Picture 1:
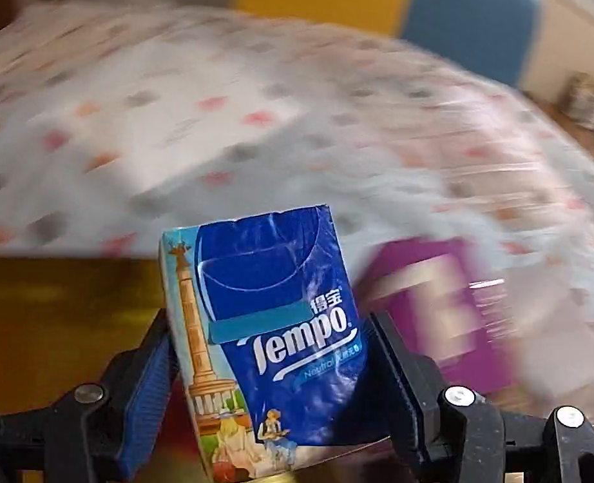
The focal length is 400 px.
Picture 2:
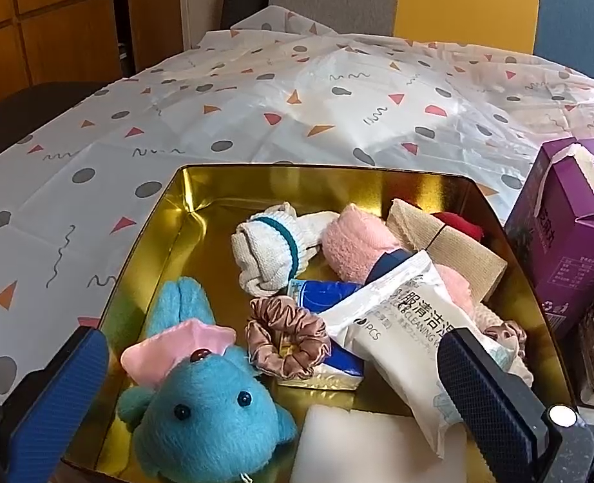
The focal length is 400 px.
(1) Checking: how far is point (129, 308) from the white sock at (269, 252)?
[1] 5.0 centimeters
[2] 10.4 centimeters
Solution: [2] 10.4 centimeters
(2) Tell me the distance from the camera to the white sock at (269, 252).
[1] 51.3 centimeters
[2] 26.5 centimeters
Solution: [2] 26.5 centimeters
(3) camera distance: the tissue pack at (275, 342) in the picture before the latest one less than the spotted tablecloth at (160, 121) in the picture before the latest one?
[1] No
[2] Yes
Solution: [2] Yes
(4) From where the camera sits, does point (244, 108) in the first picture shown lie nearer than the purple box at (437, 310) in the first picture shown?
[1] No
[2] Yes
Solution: [1] No
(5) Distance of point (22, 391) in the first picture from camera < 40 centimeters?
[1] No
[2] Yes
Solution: [2] Yes
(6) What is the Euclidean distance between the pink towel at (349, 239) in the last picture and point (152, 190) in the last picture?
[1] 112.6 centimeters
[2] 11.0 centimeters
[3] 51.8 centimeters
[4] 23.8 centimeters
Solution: [4] 23.8 centimeters
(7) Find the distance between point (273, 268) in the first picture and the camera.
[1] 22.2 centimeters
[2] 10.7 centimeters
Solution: [2] 10.7 centimeters
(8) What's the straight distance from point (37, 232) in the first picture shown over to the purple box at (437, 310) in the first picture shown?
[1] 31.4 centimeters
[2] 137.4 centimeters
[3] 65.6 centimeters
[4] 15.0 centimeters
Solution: [1] 31.4 centimeters
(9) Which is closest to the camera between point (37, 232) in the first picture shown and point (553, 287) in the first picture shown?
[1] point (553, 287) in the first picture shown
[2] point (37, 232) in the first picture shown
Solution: [1] point (553, 287) in the first picture shown
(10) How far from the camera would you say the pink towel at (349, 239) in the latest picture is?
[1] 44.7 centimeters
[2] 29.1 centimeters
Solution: [2] 29.1 centimeters
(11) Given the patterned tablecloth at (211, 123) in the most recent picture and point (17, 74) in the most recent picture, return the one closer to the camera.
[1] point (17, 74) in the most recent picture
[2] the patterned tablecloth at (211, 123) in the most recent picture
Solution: [2] the patterned tablecloth at (211, 123) in the most recent picture
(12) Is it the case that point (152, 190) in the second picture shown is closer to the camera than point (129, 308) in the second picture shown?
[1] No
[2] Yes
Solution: [1] No
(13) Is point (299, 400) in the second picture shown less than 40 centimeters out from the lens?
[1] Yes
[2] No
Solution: [1] Yes
